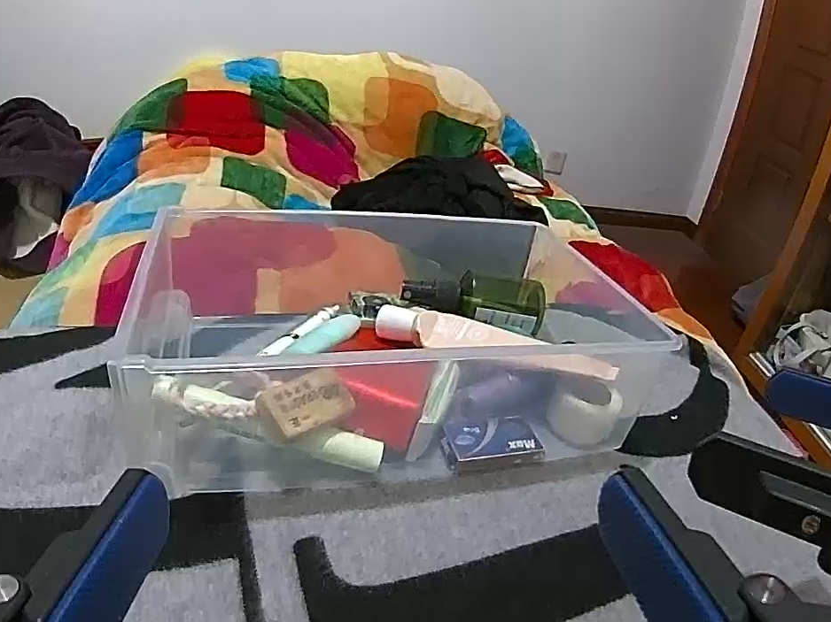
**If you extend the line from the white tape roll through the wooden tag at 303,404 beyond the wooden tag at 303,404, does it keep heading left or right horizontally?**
Left

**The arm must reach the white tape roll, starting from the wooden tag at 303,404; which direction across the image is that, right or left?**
Right

